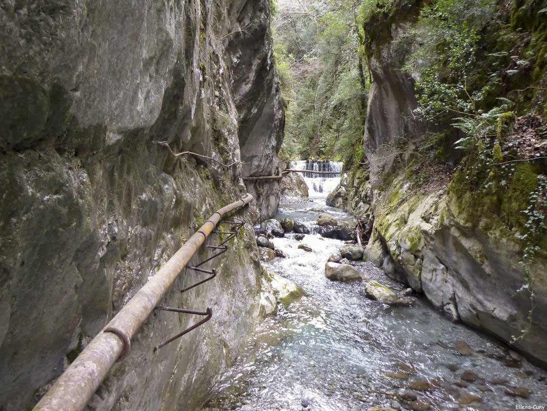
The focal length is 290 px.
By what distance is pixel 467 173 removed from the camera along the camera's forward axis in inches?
186

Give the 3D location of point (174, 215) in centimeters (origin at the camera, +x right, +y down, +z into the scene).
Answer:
(-104, 10, 309)

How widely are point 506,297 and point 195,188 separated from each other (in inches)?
179

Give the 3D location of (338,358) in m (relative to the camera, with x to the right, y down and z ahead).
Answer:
(0.94, 2.23, 4.27)

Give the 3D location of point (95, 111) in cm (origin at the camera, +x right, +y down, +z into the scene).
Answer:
(-98, -51, 161)

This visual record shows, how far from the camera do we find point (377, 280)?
7.10 meters

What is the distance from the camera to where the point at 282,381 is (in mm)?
3707

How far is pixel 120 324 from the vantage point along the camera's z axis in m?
1.63

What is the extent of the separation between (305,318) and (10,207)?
16.2 ft

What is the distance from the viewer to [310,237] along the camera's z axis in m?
10.7

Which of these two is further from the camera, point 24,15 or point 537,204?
point 537,204

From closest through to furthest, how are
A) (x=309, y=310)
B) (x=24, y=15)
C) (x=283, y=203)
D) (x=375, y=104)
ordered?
(x=24, y=15)
(x=309, y=310)
(x=375, y=104)
(x=283, y=203)

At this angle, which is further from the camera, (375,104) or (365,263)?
(375,104)

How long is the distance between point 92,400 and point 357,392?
9.99 feet

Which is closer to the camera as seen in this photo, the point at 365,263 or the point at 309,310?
the point at 309,310

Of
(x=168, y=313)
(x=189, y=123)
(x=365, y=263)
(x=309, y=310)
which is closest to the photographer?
(x=168, y=313)

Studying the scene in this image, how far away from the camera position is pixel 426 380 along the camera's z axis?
12.5ft

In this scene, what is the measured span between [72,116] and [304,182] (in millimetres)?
19321

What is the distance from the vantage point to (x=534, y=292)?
3.58 m

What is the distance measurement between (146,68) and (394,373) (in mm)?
4541

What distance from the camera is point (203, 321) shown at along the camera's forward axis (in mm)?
2098

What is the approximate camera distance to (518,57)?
4703 millimetres

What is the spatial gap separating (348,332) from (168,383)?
3.32 metres
